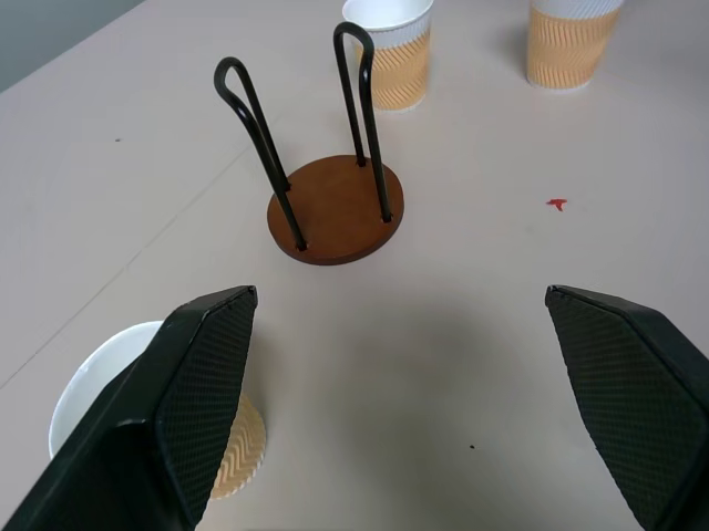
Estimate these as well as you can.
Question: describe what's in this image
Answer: Two black gripper jaws are open over a pale tabletop with a round brown stand that has two black wire loops, three white and tan ribbed paper cups, and a small red scrap.

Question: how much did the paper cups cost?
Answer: Can't tell the price of the cups from a photo.

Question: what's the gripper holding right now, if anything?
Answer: Nothing, the jaws are open and empty.

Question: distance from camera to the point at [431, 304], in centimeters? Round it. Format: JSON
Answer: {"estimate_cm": 27}

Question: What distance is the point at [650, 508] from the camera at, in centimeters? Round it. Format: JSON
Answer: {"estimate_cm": 7}

